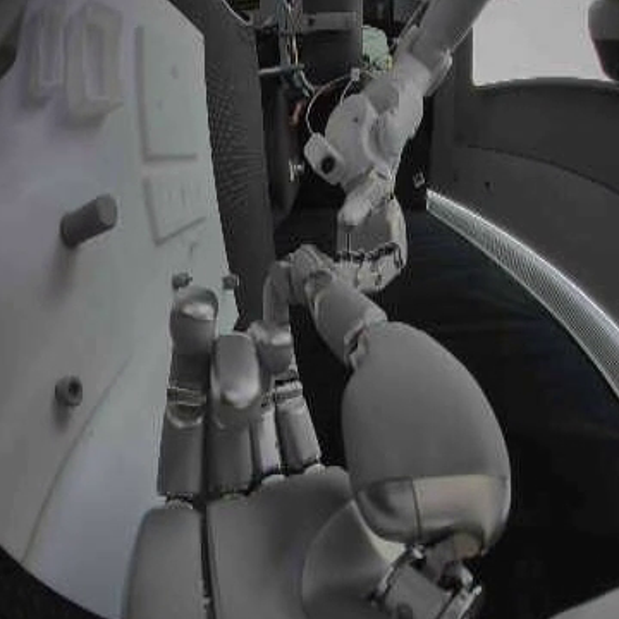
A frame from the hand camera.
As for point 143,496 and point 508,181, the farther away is point 508,181.
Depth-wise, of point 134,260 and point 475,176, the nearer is point 134,260.
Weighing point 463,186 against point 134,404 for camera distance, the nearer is point 134,404.
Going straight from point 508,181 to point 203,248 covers 207.5 centimetres.
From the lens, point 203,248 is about 30.2 centimetres away.
